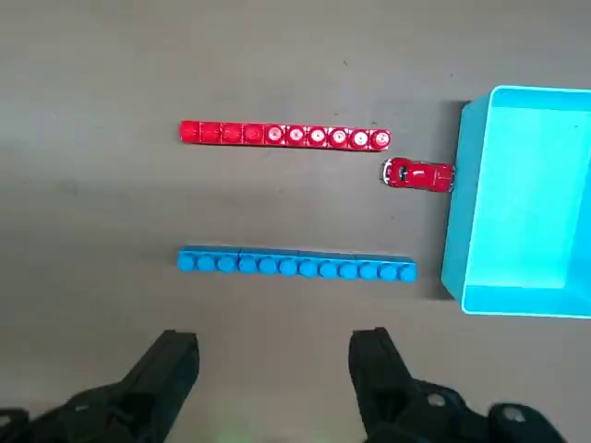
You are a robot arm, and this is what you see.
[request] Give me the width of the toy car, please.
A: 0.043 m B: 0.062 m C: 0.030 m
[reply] A: 0.043 m
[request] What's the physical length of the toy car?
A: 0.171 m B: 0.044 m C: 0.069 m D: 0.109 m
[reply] D: 0.109 m
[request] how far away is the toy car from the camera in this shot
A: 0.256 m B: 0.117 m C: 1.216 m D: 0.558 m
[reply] D: 0.558 m
